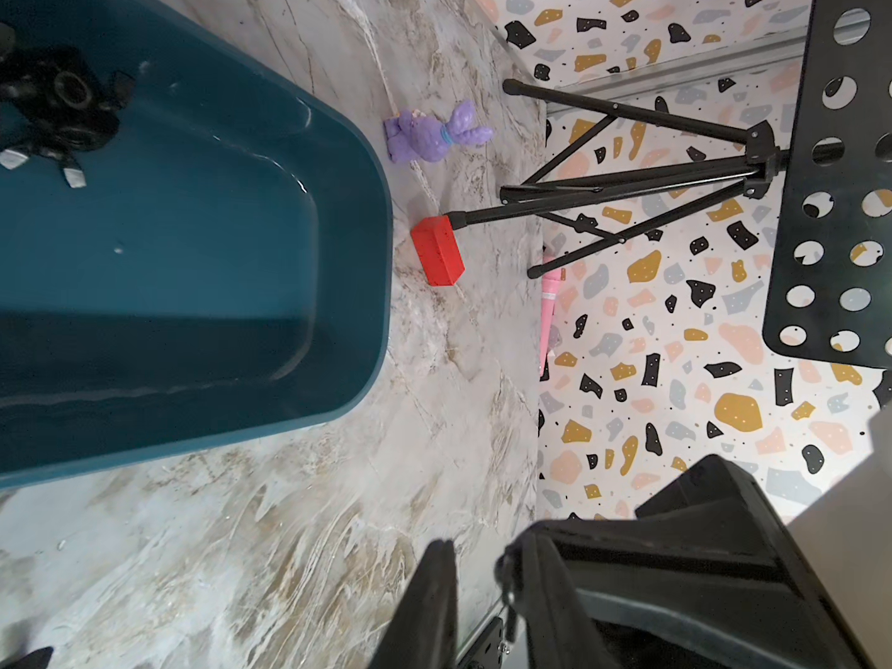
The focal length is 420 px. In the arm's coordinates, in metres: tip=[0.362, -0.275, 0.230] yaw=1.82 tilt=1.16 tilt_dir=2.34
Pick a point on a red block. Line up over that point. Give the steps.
Red block: at (434, 239)
Going straight down, the gripper lands at: (148, 464)
Offset right in the image ≈ 0.236 m
Offset up in the image ≈ 0.121 m
Image right, in the arm's axes = (cos(yaw), sin(yaw)) = (cos(1.82), sin(1.82)) = (-0.247, 0.969)
Image up, in the arm's axes = (-sin(yaw), cos(yaw)) = (-0.969, -0.247)
Move = offset right * image right + offset up * image up = 0.236 * (-0.247, 0.969) + 0.121 * (-0.969, -0.247) = (-0.176, 0.199) m
Target = tip + move = (0.362, -0.275) + (-0.176, 0.199) = (0.186, -0.076) m
Distance to move = sqrt((-0.176)^2 + 0.199^2) = 0.266 m
Lined up before the move (within 0.02 m)? 0.266 >= 0.02, so no
